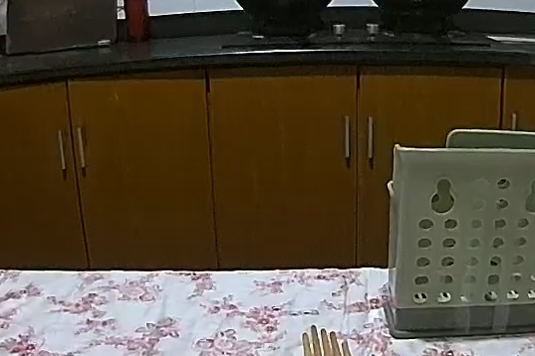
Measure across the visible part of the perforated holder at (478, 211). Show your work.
Physical size ≈ 15.5 cm
Opposite edges: (482, 332), (484, 130)
Size in pixels = √((484 - 482)² + (332 - 130)²) = 202 px
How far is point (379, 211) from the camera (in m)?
1.636
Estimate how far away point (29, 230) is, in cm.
169.0
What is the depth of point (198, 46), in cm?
165.0
